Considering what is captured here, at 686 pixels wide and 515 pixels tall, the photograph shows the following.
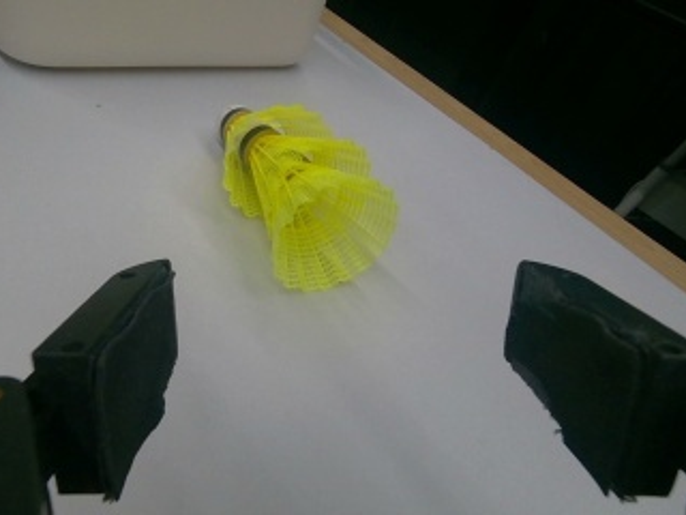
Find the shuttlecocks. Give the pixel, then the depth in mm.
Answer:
[309, 194], 208 mm

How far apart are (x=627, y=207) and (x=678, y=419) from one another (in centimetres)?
164.3

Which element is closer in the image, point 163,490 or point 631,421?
point 631,421

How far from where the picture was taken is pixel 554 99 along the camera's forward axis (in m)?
1.412

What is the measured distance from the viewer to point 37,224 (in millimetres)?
201

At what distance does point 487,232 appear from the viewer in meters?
0.325

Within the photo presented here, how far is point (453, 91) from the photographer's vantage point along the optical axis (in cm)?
149.1

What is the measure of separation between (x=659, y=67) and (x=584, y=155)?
0.287 m

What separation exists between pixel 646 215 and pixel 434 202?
1.473 metres

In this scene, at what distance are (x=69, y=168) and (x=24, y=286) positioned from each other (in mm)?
81

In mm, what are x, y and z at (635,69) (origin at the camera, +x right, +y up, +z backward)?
(774, 500, -1306)

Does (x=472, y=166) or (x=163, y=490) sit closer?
(x=163, y=490)

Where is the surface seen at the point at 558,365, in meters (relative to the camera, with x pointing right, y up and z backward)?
(0.038, -0.019, -0.085)

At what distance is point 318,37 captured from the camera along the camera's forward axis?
473 millimetres

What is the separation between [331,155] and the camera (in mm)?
230

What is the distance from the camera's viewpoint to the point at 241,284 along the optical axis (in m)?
0.219

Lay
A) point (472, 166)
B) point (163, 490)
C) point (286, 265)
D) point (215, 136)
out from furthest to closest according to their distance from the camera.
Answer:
point (472, 166) → point (215, 136) → point (286, 265) → point (163, 490)

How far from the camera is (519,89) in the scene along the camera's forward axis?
4.645 ft
